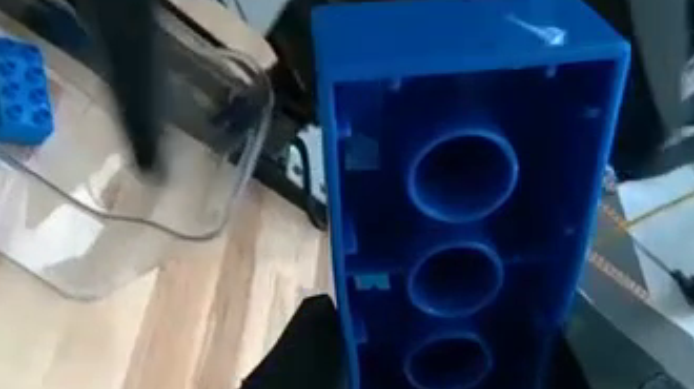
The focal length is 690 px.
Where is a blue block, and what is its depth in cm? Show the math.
Location: (470, 83)
Edges: (333, 229), (593, 209)
Apparent size = √((593 - 333)² + (229 - 209)²) = 261 px
Real size ≈ 3.0 cm
Distance = focal length · real size / apparent size = 690 · 3.0 / 261 = 7.9 cm
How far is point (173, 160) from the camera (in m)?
0.51
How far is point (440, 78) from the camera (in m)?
0.07
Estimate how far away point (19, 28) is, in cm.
46.5
